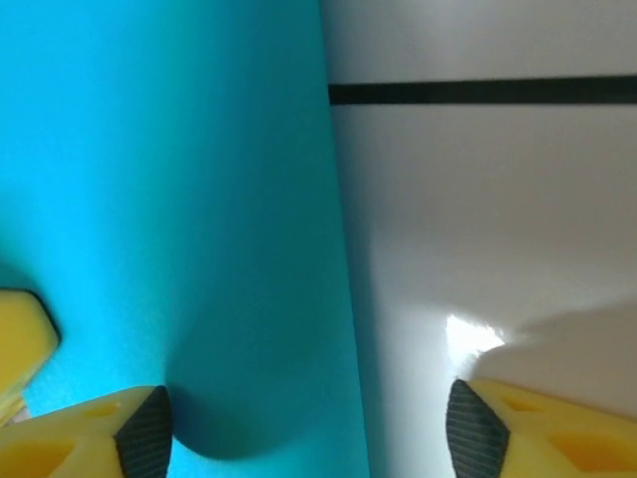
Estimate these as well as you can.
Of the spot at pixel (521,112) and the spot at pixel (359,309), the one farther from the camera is the spot at pixel (359,309).
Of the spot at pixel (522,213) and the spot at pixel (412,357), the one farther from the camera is the spot at pixel (412,357).
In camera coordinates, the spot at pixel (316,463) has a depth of 107 mm.
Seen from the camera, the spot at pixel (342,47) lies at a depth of 93 mm.
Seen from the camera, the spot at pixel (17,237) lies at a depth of 105 mm.
